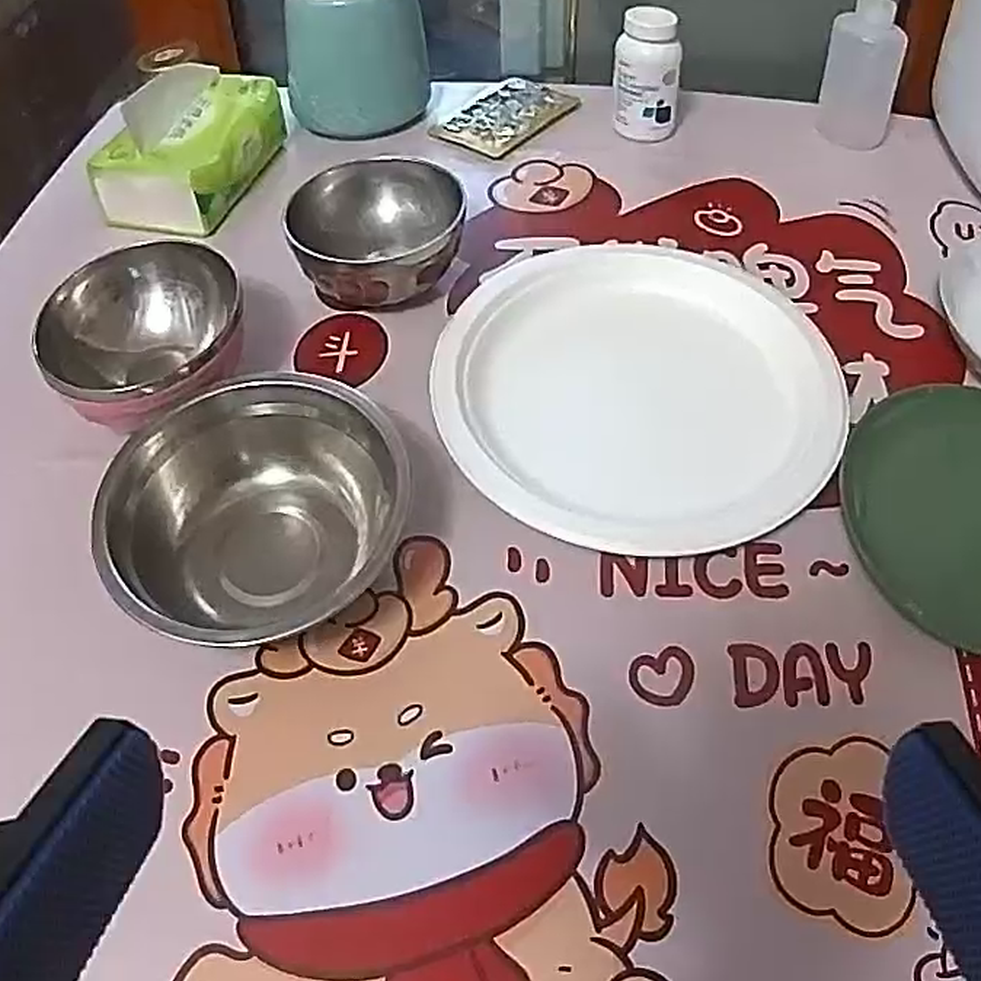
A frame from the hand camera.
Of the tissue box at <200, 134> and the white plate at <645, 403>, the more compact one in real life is the tissue box.
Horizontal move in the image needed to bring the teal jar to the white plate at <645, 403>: right.
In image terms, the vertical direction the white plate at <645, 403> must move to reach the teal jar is up.
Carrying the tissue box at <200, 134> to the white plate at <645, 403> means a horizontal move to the right in the frame.
